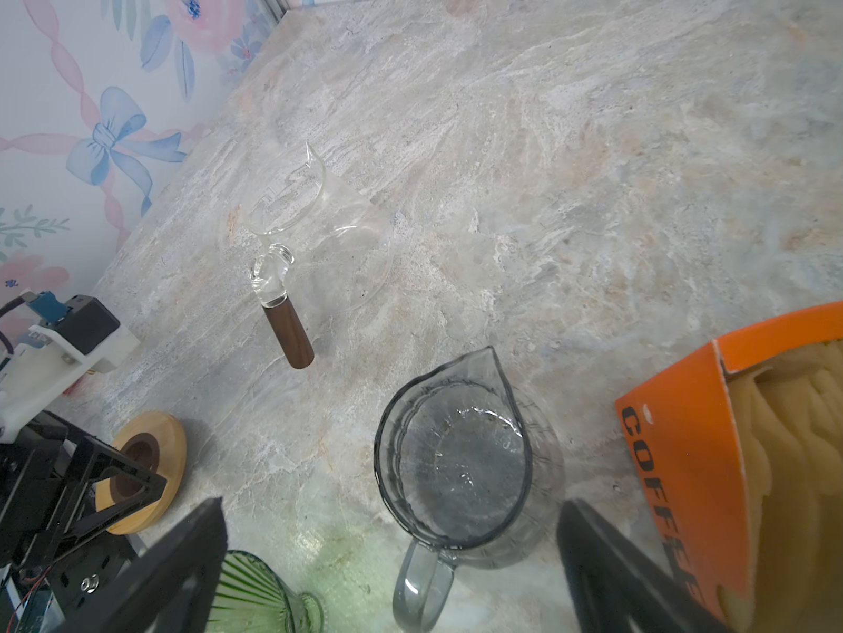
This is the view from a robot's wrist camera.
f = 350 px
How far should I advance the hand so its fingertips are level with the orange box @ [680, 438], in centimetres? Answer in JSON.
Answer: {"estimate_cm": 6}
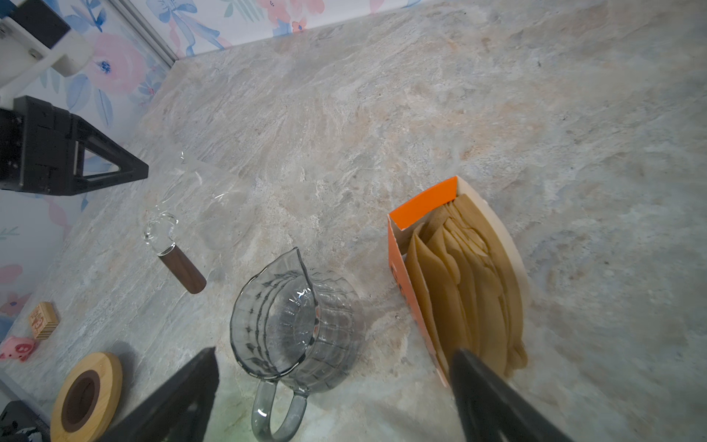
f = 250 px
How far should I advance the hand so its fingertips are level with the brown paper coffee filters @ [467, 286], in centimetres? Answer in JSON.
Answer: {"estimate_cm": 7}
